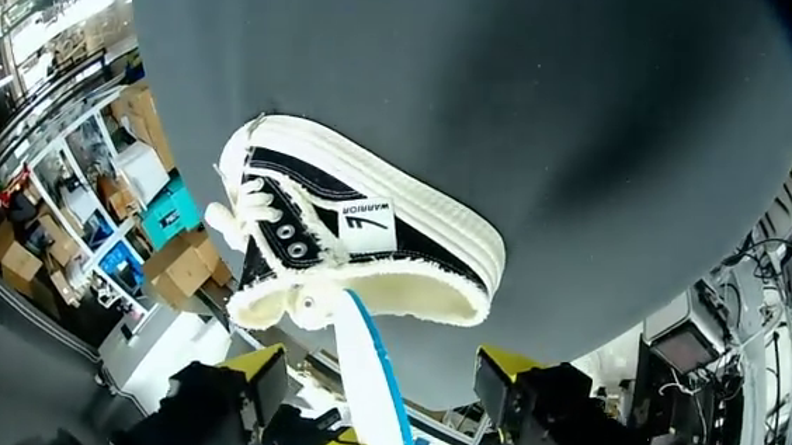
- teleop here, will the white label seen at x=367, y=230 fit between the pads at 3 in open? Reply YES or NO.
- YES
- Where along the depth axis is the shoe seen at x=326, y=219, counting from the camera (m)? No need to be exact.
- approximately 0.18 m
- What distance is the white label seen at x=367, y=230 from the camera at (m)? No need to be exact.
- approximately 0.17 m
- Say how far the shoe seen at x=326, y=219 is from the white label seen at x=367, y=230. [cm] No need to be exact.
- approximately 3 cm
